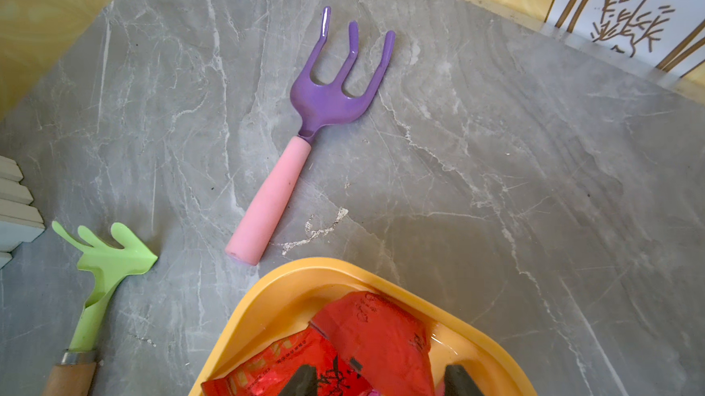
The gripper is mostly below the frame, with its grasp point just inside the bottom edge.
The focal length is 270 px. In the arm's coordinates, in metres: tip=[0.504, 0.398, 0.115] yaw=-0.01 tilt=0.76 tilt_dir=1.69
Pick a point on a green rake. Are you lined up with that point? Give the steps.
Green rake: at (102, 270)
Where the gripper would land if it went straight down: (392, 345)
Error right in the picture ≈ -0.243 m
Error up in the picture ≈ 0.049 m
Picture right, in the arm's axes = (cos(yaw), sin(yaw)) = (cos(-0.01), sin(-0.01)) = (1.000, -0.010)
Picture up, in the arm's axes = (-sin(yaw), cos(yaw)) = (0.010, 1.000)
Move = error right · picture right + error up · picture up = -0.243 · (1.000, -0.010) + 0.049 · (0.010, 1.000) = (-0.243, 0.051) m
New position = tip + move = (0.504, 0.398) + (-0.243, 0.051) = (0.261, 0.449) m
Distance to move = √((-0.243)² + 0.051²) = 0.248 m
Lined up (within 0.02 m)? 0.248 ≥ 0.02, so no
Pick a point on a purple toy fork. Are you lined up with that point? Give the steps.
Purple toy fork: at (315, 116)
Where the gripper would land if it went straight down: (392, 345)
Error right in the picture ≈ -0.065 m
Error up in the picture ≈ 0.169 m
Picture right, in the arm's axes = (cos(yaw), sin(yaw)) = (cos(-0.01), sin(-0.01)) = (1.000, -0.010)
Picture up, in the arm's axes = (-sin(yaw), cos(yaw)) = (0.010, 1.000)
Move = error right · picture right + error up · picture up = -0.065 · (1.000, -0.010) + 0.169 · (0.010, 1.000) = (-0.063, 0.170) m
New position = tip + move = (0.504, 0.398) + (-0.063, 0.170) = (0.441, 0.568) m
Distance to move = √((-0.063)² + 0.170²) = 0.181 m
Lined up (within 0.02 m)? 0.181 ≥ 0.02, so no
